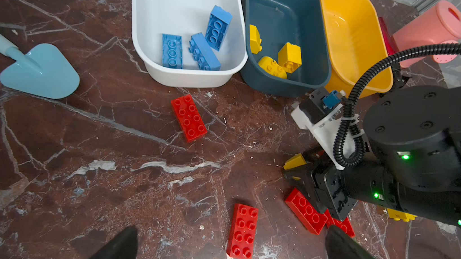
Input: With the gripper camera fixed, should the pale blue plastic trowel at (43, 75) be shifted right or left to centre it horizontally?
Output: Right
Input: In the picture, do the jaws of the gripper sit to the left or to the right of the blue brick at (220, 17)?
Output: Right
Input: Starting from the pale blue plastic trowel at (43, 75), which way in the image do you go to reach the blue brick at (220, 17): up or down?
Output: Up
